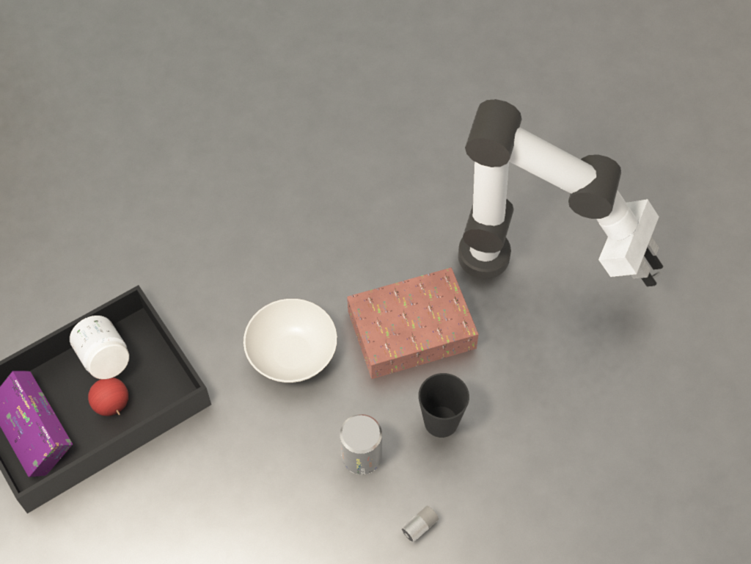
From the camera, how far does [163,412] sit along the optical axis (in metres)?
2.203

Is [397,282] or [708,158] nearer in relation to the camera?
[397,282]

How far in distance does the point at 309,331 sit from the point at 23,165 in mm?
730

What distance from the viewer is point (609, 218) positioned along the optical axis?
220.5 cm

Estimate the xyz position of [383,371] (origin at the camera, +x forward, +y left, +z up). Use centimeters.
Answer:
(230.1, -1.4, -16.8)

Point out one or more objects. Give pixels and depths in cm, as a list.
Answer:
- box [31, 424]: 219.3 cm
- can [361, 443]: 213.3 cm

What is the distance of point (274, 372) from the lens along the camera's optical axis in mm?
2309

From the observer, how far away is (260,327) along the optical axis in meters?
2.339

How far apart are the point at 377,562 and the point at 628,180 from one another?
958mm

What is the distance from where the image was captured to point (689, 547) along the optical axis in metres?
2.150

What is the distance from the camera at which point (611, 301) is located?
7.861 ft

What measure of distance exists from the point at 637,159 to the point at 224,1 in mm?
998

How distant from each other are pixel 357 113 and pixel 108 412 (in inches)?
33.26

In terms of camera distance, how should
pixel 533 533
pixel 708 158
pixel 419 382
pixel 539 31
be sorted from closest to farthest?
pixel 533 533 < pixel 419 382 < pixel 708 158 < pixel 539 31

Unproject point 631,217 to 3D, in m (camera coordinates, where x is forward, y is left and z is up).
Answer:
(2.224, -0.466, 0.118)

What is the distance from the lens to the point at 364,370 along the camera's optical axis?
2.325 m

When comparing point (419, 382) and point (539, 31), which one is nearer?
point (419, 382)

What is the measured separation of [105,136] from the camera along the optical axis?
8.536 feet
